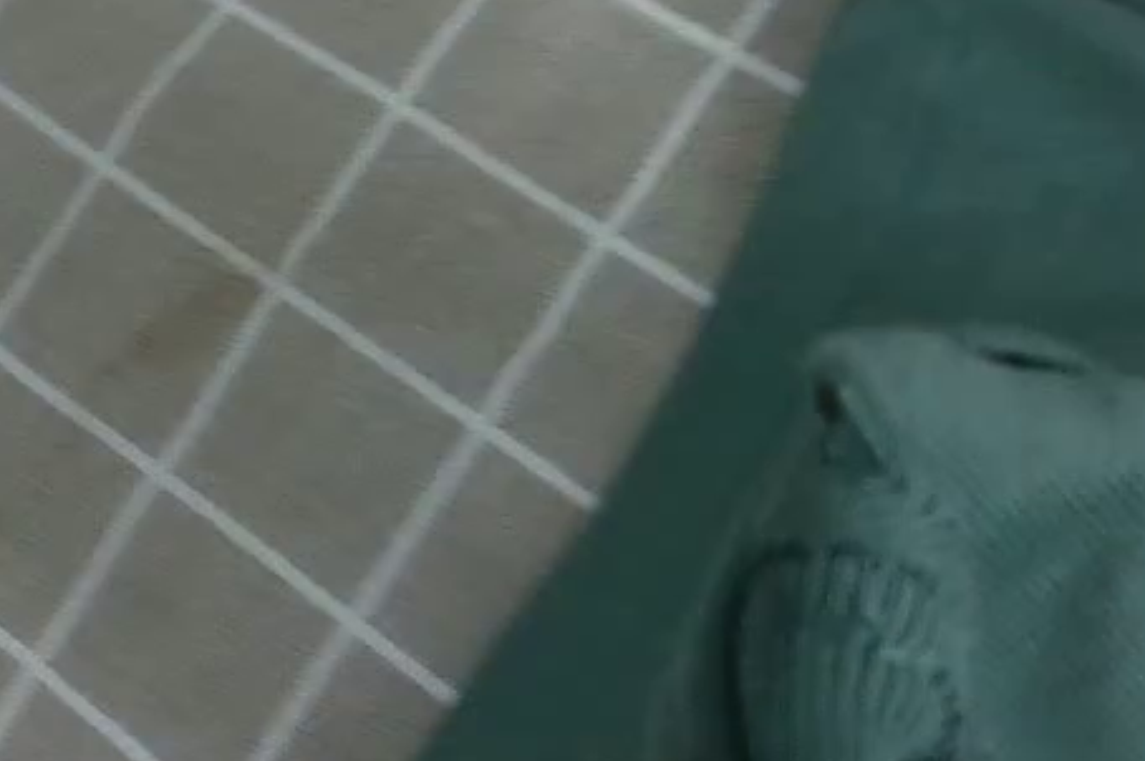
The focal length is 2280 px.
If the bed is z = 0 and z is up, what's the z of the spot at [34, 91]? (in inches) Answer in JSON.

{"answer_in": 0.0}

